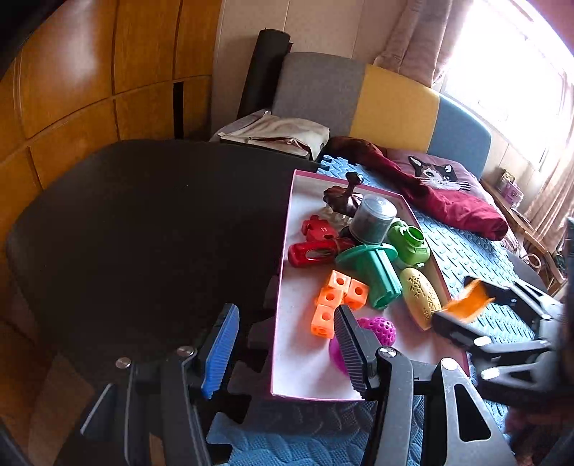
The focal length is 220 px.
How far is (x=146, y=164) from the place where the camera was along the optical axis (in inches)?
15.47

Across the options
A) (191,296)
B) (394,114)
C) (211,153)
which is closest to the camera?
(191,296)

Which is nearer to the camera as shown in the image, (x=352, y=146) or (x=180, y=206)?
(x=180, y=206)

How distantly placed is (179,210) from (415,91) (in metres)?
1.06

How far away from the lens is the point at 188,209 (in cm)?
29.5

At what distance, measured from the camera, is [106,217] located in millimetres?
265

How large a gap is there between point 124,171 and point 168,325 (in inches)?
15.53

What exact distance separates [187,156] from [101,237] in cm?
27.5

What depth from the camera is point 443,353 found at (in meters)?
0.17

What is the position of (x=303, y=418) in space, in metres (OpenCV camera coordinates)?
(0.014, 0.125, 0.128)

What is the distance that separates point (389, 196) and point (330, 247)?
188mm

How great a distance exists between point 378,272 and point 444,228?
11.09 inches

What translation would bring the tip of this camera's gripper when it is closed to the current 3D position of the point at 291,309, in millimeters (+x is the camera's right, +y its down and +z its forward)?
(6, 18, 60)

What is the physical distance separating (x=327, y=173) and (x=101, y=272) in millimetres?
402

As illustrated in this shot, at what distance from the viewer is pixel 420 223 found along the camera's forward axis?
33.7cm

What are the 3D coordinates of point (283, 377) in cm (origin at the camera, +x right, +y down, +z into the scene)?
(-0.1, 9.6, 14.8)

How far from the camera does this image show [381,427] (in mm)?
41

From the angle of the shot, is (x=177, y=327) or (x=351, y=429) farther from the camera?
(x=177, y=327)

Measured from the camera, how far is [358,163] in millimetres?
492

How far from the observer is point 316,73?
2.435ft

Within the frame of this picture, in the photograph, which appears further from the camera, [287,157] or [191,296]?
[287,157]

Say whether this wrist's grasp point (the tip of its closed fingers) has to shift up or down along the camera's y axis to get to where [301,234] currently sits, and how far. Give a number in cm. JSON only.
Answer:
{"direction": "up", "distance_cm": 5.3}

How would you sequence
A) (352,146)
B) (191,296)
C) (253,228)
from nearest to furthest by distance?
(191,296)
(253,228)
(352,146)

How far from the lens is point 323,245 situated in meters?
0.22

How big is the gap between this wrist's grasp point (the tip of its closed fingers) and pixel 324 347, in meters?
0.07

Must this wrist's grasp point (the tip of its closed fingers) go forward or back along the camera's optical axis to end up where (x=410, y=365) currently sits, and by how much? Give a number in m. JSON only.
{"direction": "back", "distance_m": 0.067}

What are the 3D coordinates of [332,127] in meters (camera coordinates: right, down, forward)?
(0.210, -0.550, 0.860)
